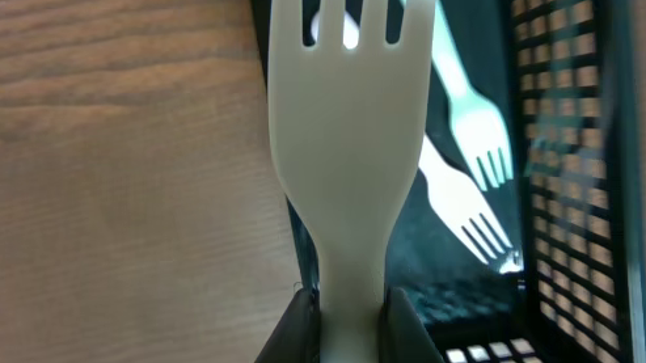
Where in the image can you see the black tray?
(564, 188)

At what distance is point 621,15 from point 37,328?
330 millimetres

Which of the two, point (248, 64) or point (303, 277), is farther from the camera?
point (303, 277)

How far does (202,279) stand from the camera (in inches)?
9.90

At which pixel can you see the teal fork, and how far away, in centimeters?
(469, 122), 22.5 centimeters

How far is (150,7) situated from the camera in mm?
223

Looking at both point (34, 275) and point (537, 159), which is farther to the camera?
point (34, 275)

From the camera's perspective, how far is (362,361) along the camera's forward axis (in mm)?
86

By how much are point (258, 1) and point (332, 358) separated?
18.9 centimetres

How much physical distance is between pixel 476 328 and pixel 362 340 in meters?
0.189

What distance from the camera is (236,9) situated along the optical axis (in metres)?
0.222

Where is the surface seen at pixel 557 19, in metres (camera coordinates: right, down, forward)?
(0.098, -0.068, 0.170)

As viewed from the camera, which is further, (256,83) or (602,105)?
(256,83)

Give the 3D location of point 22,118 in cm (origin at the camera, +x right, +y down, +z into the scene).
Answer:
(-16.3, -3.4, 23.5)

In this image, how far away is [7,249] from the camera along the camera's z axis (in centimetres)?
25.0

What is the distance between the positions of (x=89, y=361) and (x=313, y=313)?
242 mm

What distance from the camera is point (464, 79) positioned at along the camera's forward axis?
22.1cm

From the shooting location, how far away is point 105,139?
0.777ft

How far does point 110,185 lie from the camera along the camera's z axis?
242mm

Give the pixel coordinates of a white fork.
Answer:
[347, 122]
